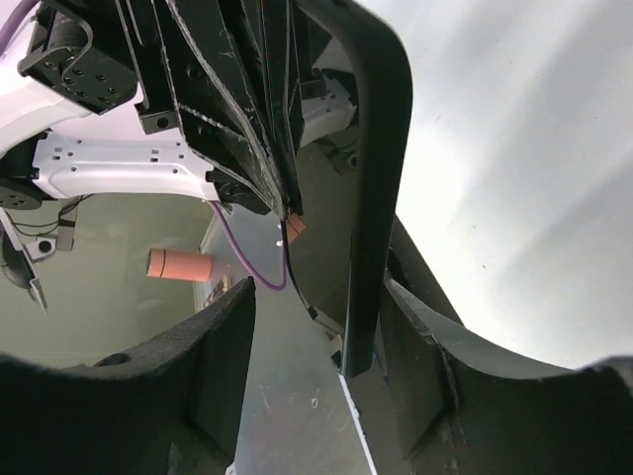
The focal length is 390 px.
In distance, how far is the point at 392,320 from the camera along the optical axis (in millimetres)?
118

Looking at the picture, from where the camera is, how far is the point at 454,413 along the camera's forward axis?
2.51 inches

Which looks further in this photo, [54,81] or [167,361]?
[54,81]

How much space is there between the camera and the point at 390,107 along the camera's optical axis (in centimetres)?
9.0

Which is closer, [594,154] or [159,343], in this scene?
[159,343]

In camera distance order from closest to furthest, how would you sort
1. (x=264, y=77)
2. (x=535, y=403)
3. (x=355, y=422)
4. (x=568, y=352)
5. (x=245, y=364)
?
(x=535, y=403) → (x=245, y=364) → (x=264, y=77) → (x=568, y=352) → (x=355, y=422)

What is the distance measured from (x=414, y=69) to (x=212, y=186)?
10.08 inches

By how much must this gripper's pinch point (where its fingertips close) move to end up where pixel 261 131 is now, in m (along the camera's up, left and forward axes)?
(0.062, 0.023, 0.011)

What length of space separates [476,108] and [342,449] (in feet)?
1.203

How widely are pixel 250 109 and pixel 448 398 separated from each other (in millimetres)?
134

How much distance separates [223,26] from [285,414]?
48.9 cm

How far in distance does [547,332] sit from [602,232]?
0.243 ft

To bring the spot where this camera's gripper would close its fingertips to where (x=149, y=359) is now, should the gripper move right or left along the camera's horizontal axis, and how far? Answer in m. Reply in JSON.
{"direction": "left", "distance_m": 0.031}

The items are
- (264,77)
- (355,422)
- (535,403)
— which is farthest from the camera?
(355,422)

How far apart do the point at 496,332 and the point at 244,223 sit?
569 millimetres

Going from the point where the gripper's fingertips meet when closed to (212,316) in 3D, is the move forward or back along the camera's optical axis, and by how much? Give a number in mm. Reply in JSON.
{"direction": "back", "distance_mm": 47}

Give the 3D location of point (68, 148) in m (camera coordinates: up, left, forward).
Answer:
(0.102, 0.283, 0.429)

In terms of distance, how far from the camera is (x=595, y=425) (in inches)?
1.40

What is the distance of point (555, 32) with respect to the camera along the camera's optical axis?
28.3 cm

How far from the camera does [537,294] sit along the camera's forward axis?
0.267 metres

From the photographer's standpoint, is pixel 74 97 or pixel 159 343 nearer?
pixel 159 343

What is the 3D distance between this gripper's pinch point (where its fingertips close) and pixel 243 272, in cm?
60.3

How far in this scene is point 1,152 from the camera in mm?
369

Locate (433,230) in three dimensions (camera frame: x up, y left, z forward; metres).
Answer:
(0.009, -0.104, 0.357)

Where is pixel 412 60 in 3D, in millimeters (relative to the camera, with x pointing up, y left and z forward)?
(194, -99, 415)

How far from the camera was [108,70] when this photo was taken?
25.8 centimetres

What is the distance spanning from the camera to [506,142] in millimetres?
305
